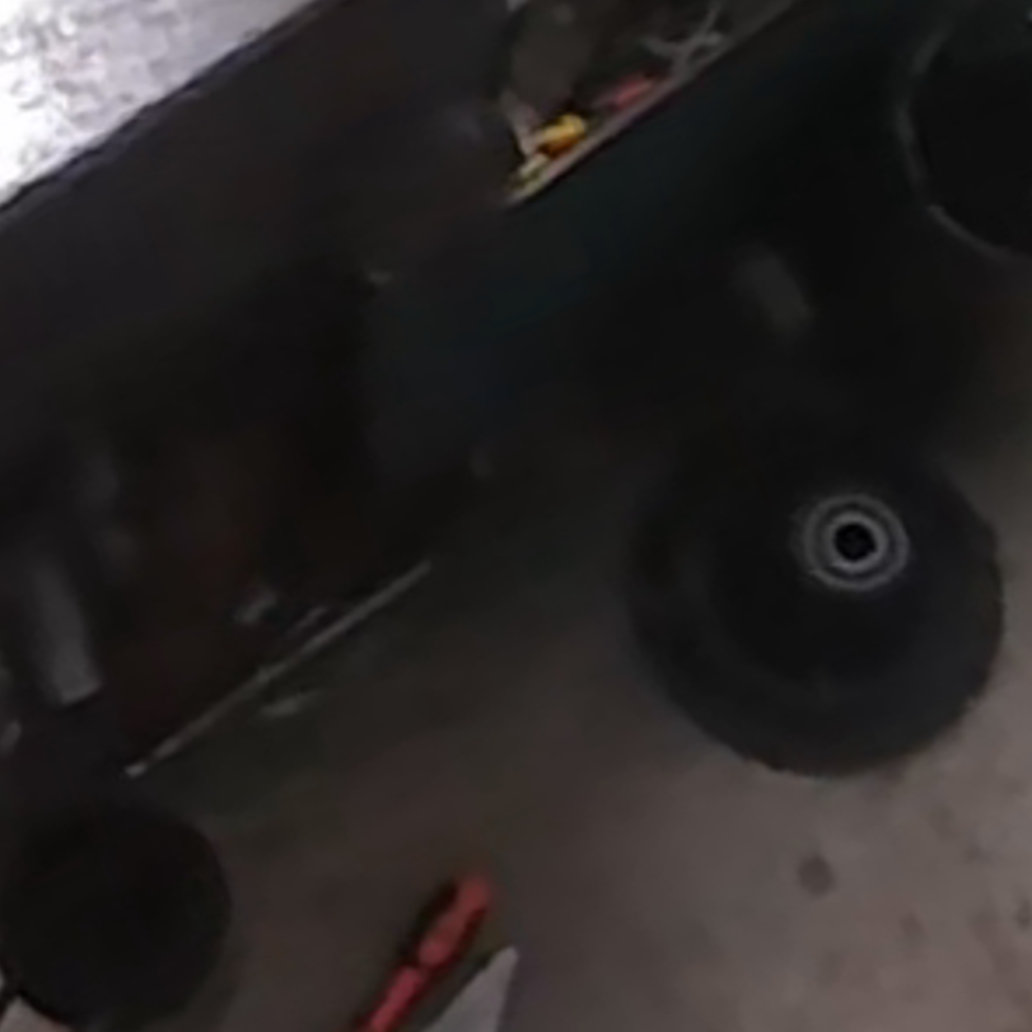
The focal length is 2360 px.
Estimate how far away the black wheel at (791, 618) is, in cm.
93.3
